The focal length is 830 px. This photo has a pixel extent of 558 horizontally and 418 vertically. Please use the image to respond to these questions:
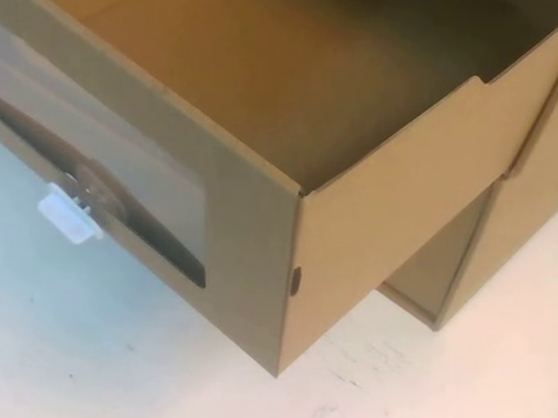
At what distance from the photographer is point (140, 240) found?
0.411m

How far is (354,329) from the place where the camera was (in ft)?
1.875

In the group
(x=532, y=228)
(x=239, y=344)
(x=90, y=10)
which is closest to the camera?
(x=239, y=344)

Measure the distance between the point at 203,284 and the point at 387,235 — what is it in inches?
3.54

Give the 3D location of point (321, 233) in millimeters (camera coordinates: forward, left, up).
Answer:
(321, -16, -10)

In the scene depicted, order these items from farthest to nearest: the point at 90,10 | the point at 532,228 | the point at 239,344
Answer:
the point at 532,228 > the point at 90,10 > the point at 239,344

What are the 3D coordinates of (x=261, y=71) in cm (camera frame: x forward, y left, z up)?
(51.5, 1.0, 8.5)

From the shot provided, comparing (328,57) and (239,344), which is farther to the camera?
(328,57)

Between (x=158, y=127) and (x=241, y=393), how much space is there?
23.7cm

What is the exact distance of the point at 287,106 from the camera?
0.498 m

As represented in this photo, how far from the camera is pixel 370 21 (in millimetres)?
553

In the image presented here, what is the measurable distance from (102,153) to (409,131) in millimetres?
152

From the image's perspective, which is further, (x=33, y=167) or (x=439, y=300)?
(x=439, y=300)

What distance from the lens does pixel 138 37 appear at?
1.703 feet

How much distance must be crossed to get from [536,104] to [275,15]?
0.186 metres

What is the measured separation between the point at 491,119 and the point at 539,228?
0.995 ft

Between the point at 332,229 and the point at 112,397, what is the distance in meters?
0.239

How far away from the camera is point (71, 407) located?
0.496 meters

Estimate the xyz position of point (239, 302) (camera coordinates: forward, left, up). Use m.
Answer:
(0.373, 0.018, -0.042)

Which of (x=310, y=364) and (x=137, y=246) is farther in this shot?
(x=310, y=364)

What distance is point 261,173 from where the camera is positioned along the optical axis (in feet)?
0.991

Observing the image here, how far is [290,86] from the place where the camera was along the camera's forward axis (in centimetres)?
51.0

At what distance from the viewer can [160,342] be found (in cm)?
53.9
